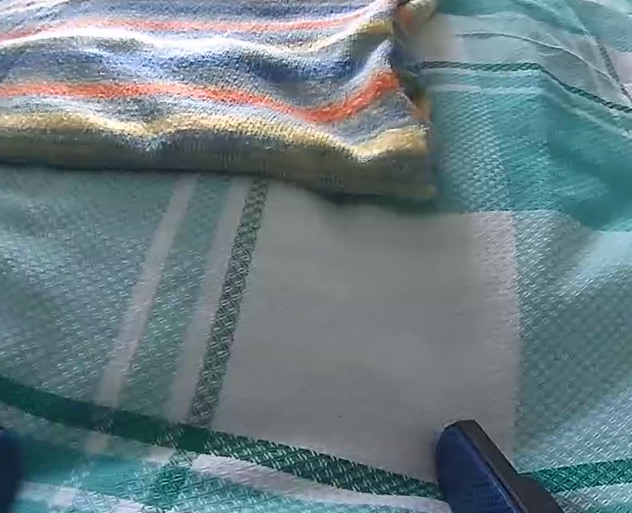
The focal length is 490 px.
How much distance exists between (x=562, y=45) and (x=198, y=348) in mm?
251

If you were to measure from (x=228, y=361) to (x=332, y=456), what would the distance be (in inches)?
1.09

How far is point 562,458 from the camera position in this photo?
8.2 centimetres

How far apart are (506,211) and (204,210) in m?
0.080

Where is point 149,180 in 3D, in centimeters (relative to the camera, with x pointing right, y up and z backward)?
(-4.5, 2.1, -12.9)

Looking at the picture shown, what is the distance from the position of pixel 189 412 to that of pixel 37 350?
0.037 meters

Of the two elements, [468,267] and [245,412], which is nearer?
[245,412]

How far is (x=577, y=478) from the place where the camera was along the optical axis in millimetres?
80

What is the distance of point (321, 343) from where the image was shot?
0.098 meters

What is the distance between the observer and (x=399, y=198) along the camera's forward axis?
129 mm

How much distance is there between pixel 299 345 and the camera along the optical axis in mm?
97

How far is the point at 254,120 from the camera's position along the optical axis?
0.140m

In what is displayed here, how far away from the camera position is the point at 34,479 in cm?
7.8

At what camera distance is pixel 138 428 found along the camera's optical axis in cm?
8.3

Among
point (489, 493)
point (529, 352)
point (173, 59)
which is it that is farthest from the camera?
point (173, 59)

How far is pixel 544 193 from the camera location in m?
0.135

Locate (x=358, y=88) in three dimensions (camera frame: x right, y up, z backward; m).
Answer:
(0.016, 0.056, -0.157)

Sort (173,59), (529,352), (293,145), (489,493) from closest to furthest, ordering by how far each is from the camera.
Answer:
1. (489,493)
2. (529,352)
3. (293,145)
4. (173,59)

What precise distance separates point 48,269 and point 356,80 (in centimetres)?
11.6

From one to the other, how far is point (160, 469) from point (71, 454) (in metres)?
0.019

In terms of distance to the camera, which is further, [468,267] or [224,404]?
[468,267]

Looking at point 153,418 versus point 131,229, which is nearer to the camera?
point 153,418

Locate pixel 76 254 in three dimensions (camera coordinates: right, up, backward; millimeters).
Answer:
(-58, 1, -110)
